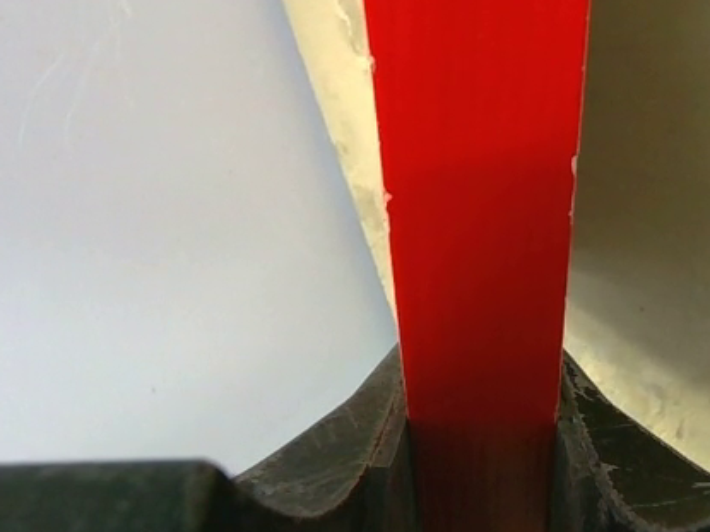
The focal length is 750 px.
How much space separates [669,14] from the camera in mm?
285

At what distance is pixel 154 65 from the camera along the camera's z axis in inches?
24.99

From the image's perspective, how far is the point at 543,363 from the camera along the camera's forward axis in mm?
100

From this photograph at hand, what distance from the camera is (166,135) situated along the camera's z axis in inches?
25.47

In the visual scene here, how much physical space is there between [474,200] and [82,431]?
0.630 meters

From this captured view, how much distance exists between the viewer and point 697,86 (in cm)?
28.7

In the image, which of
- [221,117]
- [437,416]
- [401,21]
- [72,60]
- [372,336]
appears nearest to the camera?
[401,21]

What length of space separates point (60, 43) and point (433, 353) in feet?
1.923

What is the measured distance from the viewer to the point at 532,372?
0.102 m

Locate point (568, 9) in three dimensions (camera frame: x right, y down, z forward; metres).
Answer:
(0.021, -0.026, 0.071)

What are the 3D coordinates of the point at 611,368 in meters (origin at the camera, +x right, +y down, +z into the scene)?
(0.154, 0.062, 0.430)

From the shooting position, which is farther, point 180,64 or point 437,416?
point 180,64

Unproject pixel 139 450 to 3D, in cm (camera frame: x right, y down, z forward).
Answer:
(-17.7, 15.5, 67.7)

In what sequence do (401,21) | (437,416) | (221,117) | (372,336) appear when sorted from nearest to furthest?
(401,21)
(437,416)
(221,117)
(372,336)

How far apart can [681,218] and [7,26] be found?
507 millimetres

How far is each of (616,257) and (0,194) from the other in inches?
18.19

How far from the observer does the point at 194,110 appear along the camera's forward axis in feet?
2.136

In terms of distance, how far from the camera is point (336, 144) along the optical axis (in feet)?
2.186

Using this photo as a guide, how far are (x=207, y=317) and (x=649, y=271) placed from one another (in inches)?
16.62

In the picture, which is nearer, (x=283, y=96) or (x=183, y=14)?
(x=183, y=14)

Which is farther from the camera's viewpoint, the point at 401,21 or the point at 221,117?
the point at 221,117

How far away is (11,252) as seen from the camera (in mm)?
617

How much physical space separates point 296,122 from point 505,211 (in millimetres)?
615
